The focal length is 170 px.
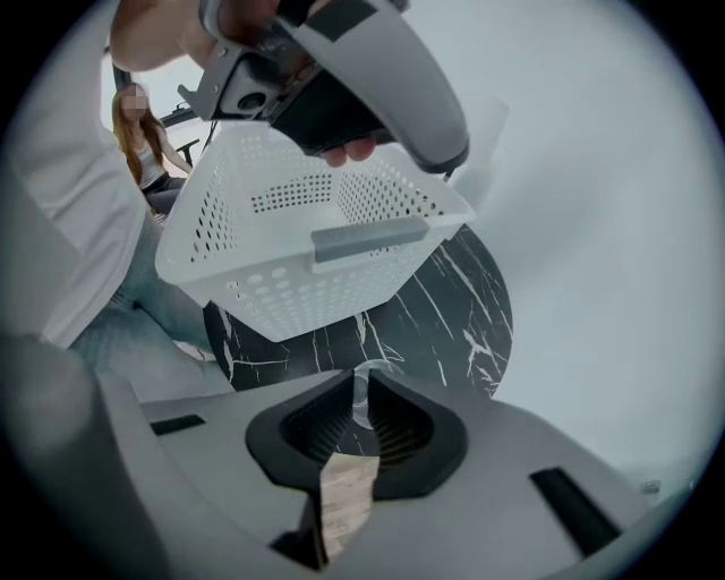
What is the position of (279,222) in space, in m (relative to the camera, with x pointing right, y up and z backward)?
(-0.193, 0.151, -0.356)

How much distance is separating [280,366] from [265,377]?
0.028m

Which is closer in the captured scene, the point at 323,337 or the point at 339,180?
the point at 323,337

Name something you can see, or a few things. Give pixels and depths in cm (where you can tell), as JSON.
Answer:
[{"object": "transparent cup", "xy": [363, 377]}, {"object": "white perforated basket", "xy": [307, 250], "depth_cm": 8.1}, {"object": "round black marble table", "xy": [453, 305], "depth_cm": 35.8}]

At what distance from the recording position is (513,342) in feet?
1.153

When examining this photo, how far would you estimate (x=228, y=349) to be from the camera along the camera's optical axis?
222mm

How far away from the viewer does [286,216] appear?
36.8 centimetres

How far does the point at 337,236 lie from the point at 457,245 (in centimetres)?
50.5

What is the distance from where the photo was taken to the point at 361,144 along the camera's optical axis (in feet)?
0.262

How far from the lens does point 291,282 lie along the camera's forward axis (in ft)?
0.395

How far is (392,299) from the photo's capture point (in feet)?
1.090

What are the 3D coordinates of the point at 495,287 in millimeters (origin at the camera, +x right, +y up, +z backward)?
(383, 3, -427)

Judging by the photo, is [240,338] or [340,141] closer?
[340,141]

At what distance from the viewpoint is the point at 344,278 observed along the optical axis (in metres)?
0.153

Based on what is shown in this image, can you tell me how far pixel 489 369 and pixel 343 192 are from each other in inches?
20.33

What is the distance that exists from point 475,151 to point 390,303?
1.284 ft

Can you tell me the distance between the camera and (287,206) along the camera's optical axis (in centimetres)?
37.4

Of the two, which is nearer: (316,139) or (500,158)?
(316,139)
